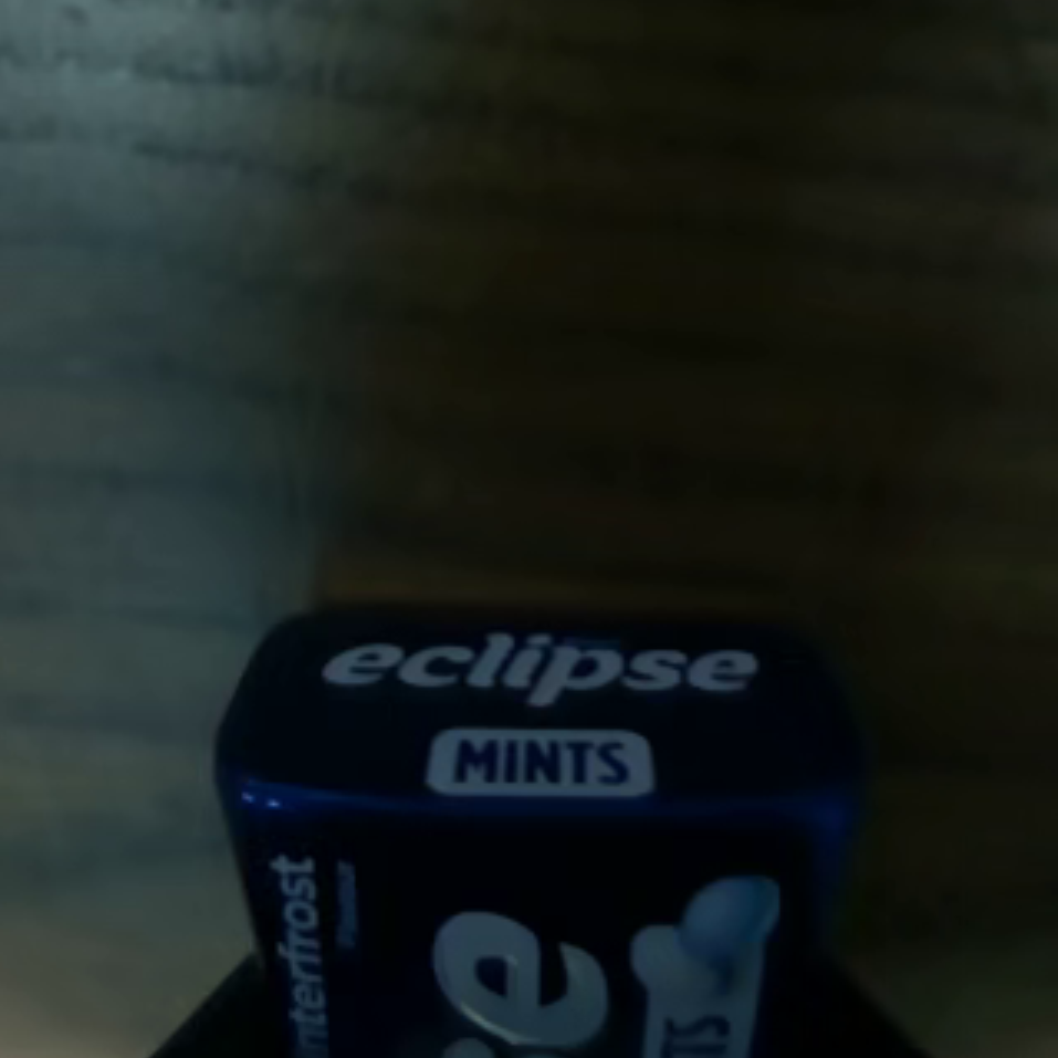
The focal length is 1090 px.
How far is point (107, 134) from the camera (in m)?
0.07
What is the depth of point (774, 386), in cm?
7.3
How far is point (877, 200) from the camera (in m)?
0.07
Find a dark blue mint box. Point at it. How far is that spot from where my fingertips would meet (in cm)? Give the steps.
Where the fingertips would meet: at (564, 928), depth ≈ 9.9 cm
Dark blue mint box: at (542, 794), depth ≈ 6.1 cm
Forward = object depth - fingertip depth = 6.1 - 9.9 = -3.8 cm
Right of the fingertips ≈ -0.1 cm
Down from the fingertips ≈ -1.9 cm
Straight-line distance = sqrt(forward^2 + right^2 + down^2) = sqrt((-3.8)^2 + (-0.1)^2 + (-1.9)^2) = 4.2 cm
